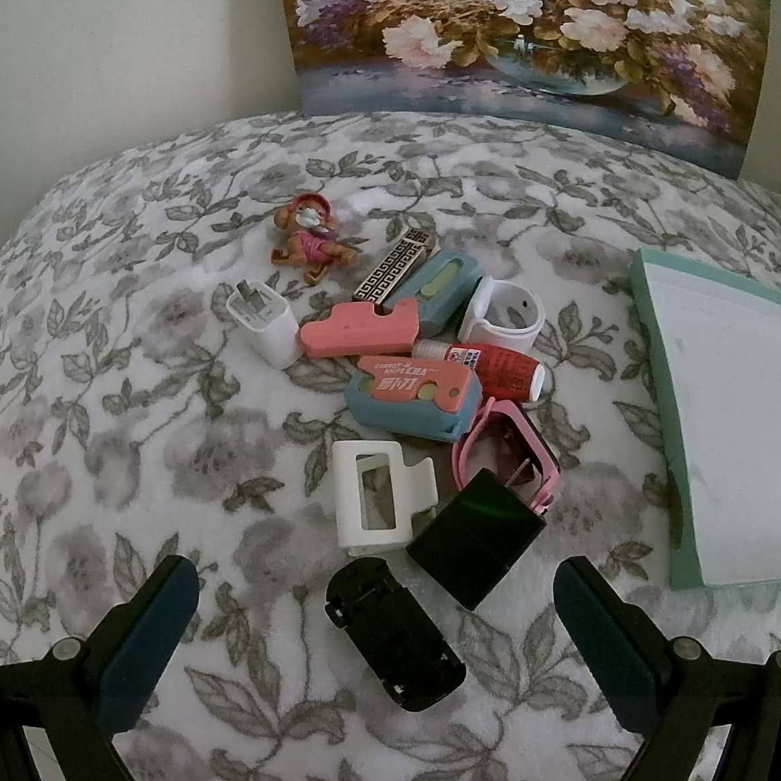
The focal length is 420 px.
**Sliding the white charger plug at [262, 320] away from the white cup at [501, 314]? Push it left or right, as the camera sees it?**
Left

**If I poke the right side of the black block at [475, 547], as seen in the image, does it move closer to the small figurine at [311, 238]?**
Yes

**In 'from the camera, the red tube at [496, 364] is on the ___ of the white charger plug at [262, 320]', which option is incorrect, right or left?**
Left

